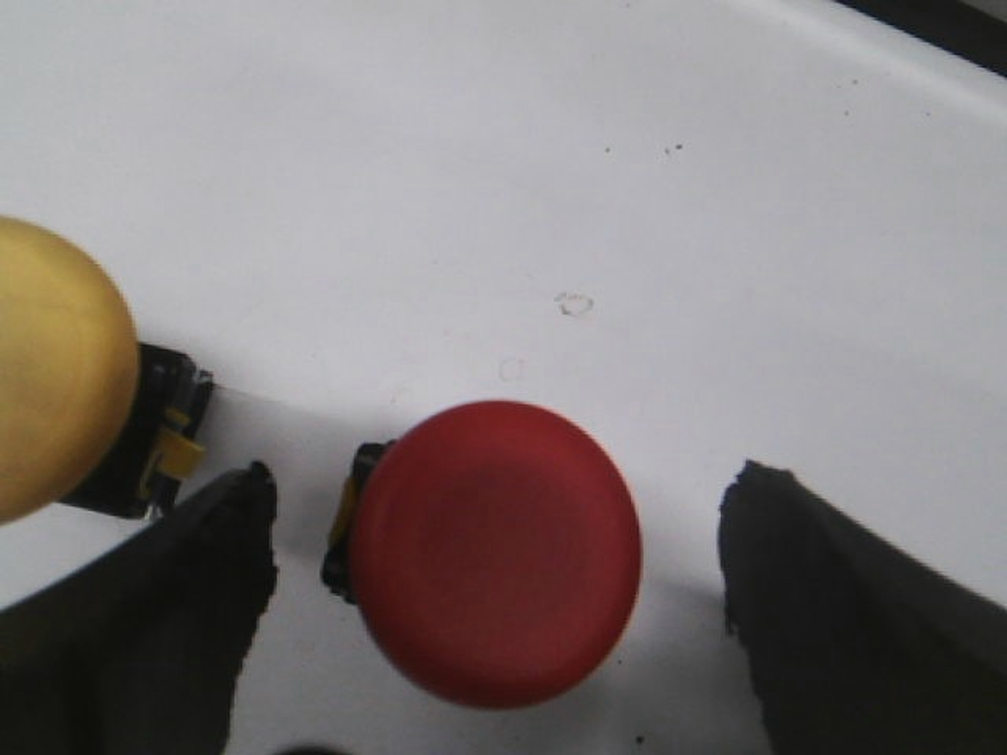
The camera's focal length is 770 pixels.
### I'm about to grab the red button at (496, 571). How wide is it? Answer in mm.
Approximately 38 millimeters.

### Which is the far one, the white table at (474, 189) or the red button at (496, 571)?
The white table.

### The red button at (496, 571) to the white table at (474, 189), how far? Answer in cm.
Approximately 11.6 centimeters.

